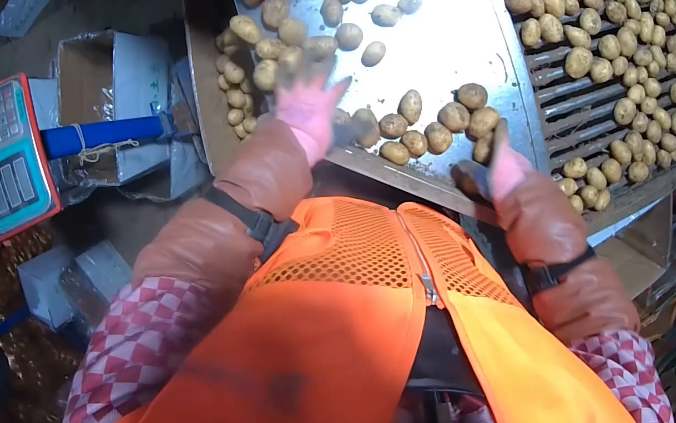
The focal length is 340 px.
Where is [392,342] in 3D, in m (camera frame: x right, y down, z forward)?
(0.032, 0.079, 0.193)

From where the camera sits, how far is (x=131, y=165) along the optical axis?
79.8 centimetres

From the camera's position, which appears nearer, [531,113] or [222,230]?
[222,230]

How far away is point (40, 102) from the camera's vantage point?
70.1cm

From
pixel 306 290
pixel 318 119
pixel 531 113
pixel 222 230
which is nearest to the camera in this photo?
pixel 306 290

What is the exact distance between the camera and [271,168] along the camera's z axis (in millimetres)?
387

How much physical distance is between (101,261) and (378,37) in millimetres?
1501

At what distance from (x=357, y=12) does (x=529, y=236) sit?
41.7cm

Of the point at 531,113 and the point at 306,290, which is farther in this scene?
the point at 531,113

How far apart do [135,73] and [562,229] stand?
1003 millimetres

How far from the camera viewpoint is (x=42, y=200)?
38.9 centimetres

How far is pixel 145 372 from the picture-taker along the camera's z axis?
161mm

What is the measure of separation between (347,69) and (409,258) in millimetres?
340

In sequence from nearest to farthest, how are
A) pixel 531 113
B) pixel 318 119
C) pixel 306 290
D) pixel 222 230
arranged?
pixel 306 290
pixel 222 230
pixel 318 119
pixel 531 113

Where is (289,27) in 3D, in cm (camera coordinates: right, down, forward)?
(-7.4, -27.1, 45.3)

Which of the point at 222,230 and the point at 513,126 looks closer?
the point at 222,230

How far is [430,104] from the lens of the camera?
51.3 centimetres

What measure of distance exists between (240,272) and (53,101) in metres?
0.85

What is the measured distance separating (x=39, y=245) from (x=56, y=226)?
0.532 ft

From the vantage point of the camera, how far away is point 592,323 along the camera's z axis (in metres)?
0.29

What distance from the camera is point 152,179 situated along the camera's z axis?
1051 millimetres

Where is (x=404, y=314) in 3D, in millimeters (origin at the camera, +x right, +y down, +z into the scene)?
(43, 70, 219)

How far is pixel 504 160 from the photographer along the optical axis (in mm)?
437
